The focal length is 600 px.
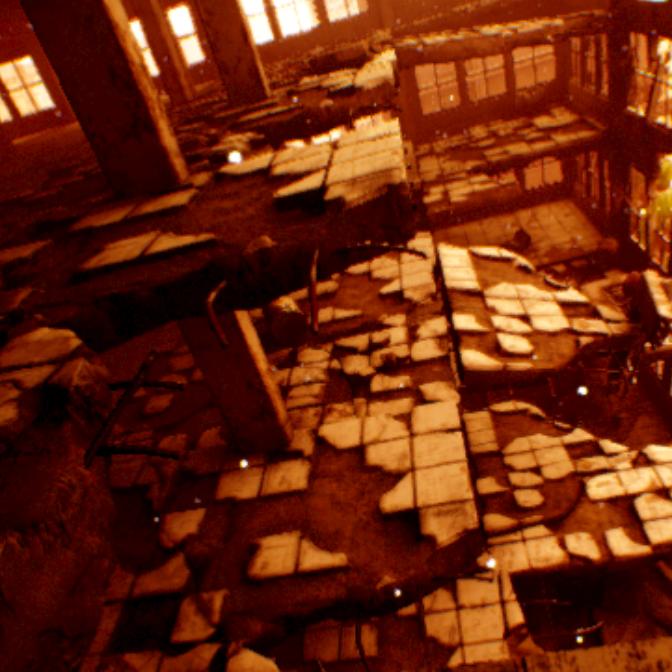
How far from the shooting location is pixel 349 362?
8.31 m

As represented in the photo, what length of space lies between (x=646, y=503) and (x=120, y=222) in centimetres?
796

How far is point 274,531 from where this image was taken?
19.0ft

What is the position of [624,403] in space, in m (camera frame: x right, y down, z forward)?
(7.36, 1.73, 14.62)

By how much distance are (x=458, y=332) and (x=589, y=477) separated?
354 cm

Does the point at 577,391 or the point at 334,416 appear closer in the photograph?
the point at 334,416

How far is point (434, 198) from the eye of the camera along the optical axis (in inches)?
542

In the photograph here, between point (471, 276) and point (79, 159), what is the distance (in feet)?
20.6

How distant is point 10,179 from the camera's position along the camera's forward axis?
10575mm

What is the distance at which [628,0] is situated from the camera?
12.8 m

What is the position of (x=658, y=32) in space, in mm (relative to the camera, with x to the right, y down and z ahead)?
(5996, -5516, 11581)

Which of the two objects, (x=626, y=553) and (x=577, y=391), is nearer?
(x=626, y=553)

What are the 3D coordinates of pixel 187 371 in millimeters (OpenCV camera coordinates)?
(-2299, 607, 9489)

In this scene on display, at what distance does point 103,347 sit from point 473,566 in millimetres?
6597

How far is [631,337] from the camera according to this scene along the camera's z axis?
8362mm

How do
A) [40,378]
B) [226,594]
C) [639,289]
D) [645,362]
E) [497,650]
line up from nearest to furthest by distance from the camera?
[40,378]
[226,594]
[497,650]
[639,289]
[645,362]

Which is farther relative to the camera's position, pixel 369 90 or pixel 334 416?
pixel 369 90

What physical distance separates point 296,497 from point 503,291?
502 centimetres

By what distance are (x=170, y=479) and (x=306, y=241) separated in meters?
4.39

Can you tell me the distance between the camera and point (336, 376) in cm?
819

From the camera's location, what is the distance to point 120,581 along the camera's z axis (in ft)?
18.5

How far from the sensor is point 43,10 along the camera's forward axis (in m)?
5.04

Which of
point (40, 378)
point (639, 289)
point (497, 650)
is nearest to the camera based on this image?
point (40, 378)
